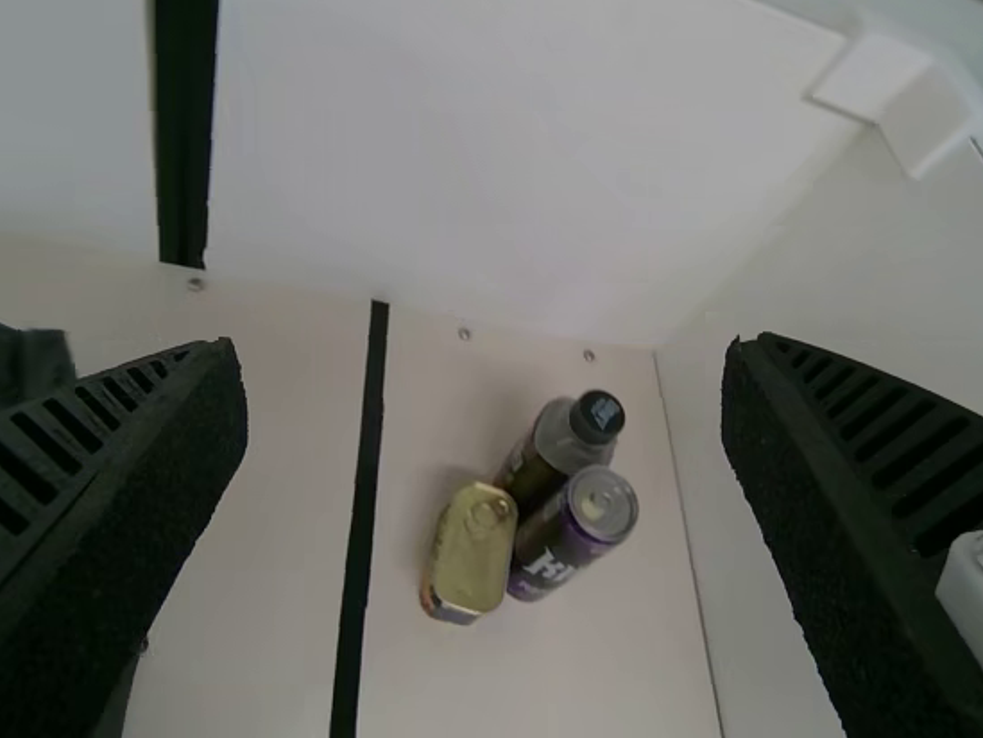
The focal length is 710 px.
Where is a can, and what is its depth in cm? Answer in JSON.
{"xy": [588, 518], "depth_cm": 48.2}
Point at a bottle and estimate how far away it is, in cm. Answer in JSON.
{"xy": [572, 437], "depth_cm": 52.8}
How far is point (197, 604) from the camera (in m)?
0.492
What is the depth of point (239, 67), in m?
0.487
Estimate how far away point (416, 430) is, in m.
0.640
